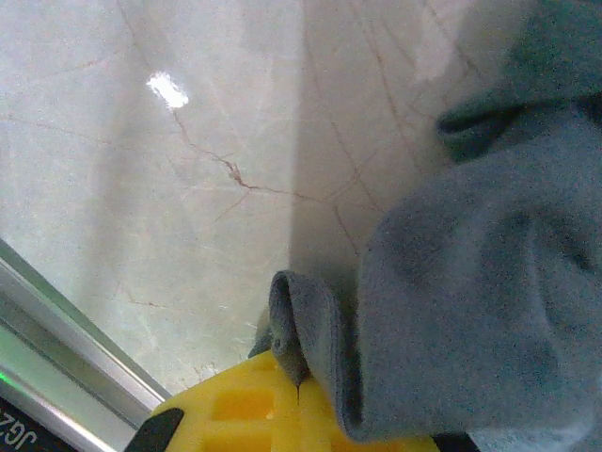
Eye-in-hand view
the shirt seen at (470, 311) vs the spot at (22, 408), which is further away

The more distant is the spot at (22, 408).

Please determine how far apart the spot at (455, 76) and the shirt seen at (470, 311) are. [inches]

Around 1.6 in, point to point.

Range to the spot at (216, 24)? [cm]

Roughly 6.0 cm from the viewpoint.

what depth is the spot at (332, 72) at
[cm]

The depth is 6.2 cm.

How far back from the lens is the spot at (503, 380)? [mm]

61 mm, roughly.

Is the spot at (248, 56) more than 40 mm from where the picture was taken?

yes

